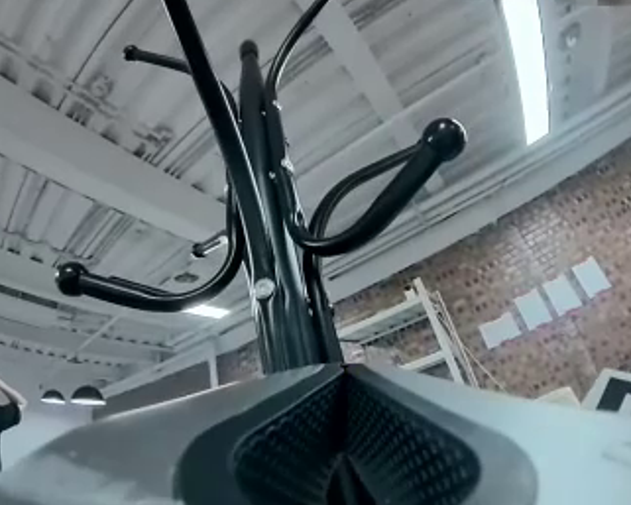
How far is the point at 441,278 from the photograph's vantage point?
251.4cm

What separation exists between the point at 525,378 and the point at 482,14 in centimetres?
258.4

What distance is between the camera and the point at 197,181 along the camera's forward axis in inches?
81.88

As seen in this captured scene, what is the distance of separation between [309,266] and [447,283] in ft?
8.440

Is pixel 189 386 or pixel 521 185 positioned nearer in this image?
pixel 521 185

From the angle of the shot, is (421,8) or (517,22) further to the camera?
(421,8)

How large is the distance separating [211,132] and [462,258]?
223.0 centimetres

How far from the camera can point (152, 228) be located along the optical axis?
93.08 inches

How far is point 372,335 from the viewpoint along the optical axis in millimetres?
2567

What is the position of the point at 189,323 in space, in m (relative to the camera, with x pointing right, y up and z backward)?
(-1.597, -0.918, -3.678)

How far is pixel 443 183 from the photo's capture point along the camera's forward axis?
2.343 metres

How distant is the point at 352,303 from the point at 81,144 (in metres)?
2.563

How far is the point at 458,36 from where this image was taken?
1.436 meters

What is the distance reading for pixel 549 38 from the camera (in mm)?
1153

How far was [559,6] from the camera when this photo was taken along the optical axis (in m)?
1.236

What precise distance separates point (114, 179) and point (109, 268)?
1.509 m

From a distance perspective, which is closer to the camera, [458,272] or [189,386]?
[458,272]

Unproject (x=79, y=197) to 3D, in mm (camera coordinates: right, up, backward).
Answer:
(-1756, 364, -1892)

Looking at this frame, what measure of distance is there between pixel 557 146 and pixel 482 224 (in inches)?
36.73

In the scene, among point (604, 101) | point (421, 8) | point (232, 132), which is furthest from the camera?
point (604, 101)

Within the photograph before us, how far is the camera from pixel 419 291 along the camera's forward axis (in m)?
2.024

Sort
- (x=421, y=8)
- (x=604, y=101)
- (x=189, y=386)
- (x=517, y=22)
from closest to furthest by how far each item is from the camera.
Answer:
(x=517, y=22)
(x=421, y=8)
(x=604, y=101)
(x=189, y=386)

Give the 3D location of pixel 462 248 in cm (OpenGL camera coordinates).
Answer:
(130.1, 1.6, -246.5)
